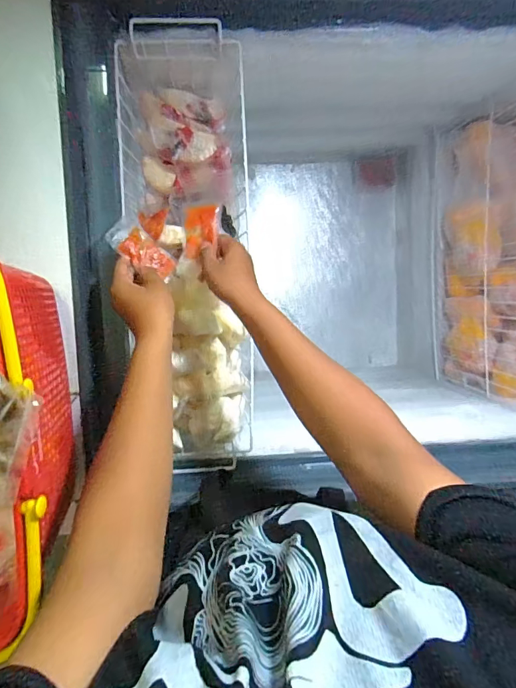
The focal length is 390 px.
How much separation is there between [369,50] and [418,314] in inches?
31.23

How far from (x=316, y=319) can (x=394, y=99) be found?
71.5 centimetres

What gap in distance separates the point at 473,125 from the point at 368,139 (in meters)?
0.342

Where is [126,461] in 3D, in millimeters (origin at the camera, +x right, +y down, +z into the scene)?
(-137, 121, 406)

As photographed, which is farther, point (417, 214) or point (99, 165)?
point (417, 214)

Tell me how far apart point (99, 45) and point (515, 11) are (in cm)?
100.9

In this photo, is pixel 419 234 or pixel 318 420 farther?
pixel 419 234

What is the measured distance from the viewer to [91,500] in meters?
0.376

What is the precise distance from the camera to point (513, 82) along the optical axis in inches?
34.31

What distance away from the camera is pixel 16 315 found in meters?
0.406

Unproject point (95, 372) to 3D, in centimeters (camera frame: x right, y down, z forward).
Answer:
(-24.4, 4.1, 57.5)

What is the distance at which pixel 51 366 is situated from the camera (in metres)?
0.476

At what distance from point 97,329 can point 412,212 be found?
1.056 m

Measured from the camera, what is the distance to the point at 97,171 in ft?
1.877

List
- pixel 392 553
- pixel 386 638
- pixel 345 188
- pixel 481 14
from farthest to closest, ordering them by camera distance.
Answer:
pixel 345 188 → pixel 481 14 → pixel 392 553 → pixel 386 638

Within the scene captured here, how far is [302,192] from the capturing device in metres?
1.326

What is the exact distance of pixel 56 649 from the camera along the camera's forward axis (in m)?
0.267

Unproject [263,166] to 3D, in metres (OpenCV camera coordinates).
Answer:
(0.017, -0.613, 1.295)

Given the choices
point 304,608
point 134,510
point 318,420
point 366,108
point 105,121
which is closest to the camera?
point 304,608

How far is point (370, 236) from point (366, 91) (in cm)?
45.7

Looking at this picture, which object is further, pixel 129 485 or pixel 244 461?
pixel 244 461

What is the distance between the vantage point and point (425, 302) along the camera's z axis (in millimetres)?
1198

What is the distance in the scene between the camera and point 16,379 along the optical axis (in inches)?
12.88
